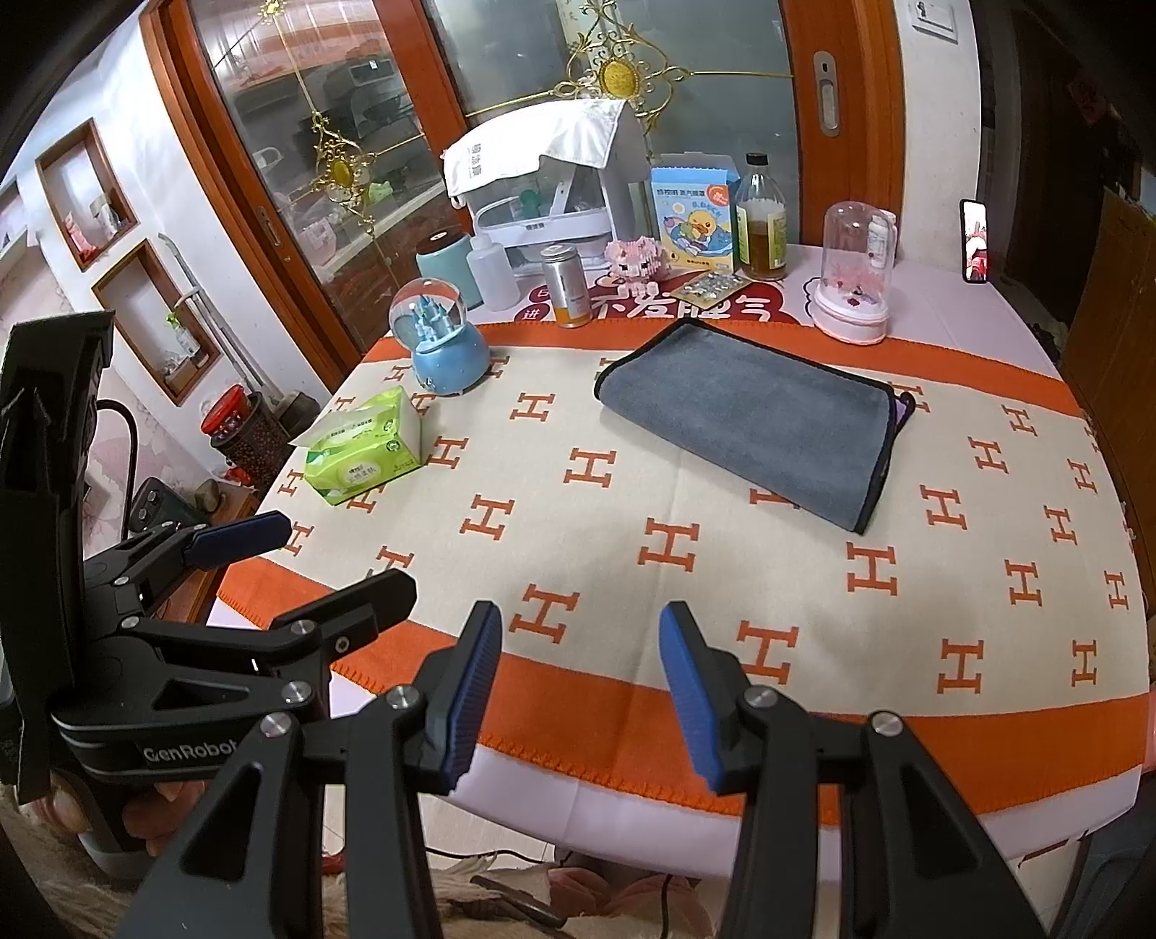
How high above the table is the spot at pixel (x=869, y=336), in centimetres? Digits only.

1.5

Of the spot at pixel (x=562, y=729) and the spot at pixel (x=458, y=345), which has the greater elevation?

spot at pixel (x=458, y=345)

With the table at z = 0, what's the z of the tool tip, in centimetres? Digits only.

20.0

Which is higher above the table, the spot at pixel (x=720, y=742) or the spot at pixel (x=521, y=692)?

spot at pixel (x=720, y=742)

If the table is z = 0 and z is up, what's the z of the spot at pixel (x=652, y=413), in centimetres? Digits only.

2.4

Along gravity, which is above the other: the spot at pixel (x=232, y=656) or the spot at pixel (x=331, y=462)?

spot at pixel (x=232, y=656)

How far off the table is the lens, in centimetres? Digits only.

32.3

